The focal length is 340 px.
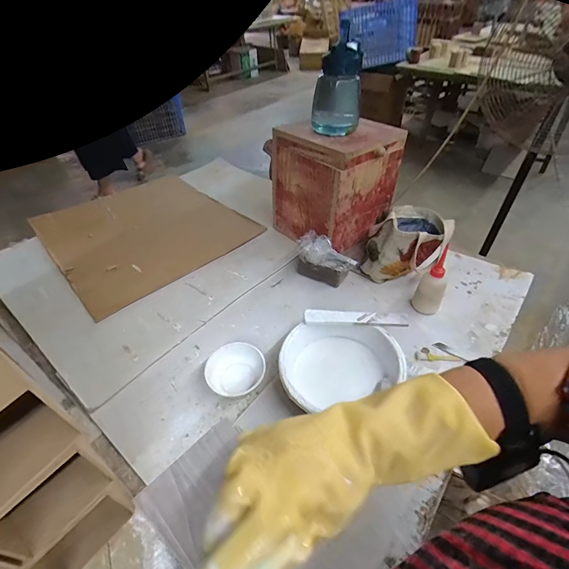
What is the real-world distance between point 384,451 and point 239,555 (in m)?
0.127

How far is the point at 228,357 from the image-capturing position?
68.3 centimetres

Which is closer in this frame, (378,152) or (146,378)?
(146,378)

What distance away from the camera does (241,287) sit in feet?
2.872

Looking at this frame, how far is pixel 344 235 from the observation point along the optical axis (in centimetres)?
91.4

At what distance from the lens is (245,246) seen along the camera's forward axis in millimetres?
994

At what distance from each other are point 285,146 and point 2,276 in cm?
84.1

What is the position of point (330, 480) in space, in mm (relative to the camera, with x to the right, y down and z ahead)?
(33, 140, 240)

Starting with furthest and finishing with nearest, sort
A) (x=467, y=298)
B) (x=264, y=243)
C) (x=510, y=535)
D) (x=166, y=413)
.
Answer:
(x=264, y=243), (x=467, y=298), (x=166, y=413), (x=510, y=535)

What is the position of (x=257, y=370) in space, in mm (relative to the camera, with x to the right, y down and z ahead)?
(-55, 177, 696)

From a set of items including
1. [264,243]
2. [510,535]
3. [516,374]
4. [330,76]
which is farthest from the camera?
[264,243]

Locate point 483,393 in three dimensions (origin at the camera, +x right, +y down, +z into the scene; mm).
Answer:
(173, 94, 292)

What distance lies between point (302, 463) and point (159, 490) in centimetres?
13.9

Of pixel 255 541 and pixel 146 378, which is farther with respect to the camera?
pixel 146 378

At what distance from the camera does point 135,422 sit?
0.622 meters

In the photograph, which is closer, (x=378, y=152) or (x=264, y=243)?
(x=378, y=152)

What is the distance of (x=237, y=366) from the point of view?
2.251 ft

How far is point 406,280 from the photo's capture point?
0.910m

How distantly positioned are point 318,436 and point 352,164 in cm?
66.0

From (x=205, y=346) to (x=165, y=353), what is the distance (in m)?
0.084

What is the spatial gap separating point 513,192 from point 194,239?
1167mm

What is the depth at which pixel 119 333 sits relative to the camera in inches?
30.47

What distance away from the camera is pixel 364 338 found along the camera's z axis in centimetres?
65.8
